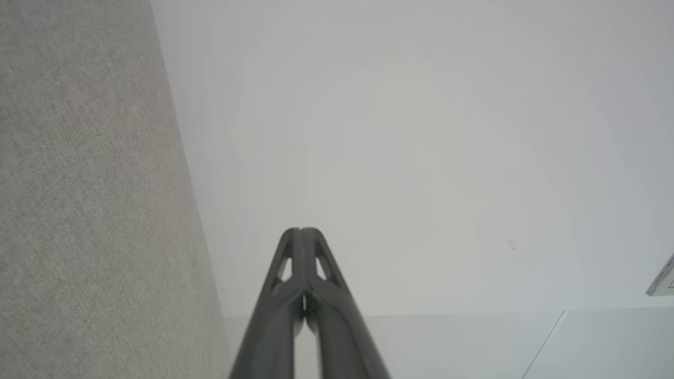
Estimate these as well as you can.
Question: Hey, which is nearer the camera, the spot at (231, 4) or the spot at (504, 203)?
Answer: The spot at (231, 4) is in front.

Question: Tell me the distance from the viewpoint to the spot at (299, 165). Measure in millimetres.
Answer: Maybe 550 mm.

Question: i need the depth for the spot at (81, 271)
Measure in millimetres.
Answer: About 185 mm from the camera.

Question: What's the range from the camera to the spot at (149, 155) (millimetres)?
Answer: Estimated at 276 mm.

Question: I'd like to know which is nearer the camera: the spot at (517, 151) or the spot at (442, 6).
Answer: Closer: the spot at (442, 6)

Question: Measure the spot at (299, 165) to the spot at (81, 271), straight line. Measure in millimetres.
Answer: It's about 387 mm.

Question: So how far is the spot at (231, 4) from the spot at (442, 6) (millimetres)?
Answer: Best guess: 284 mm.

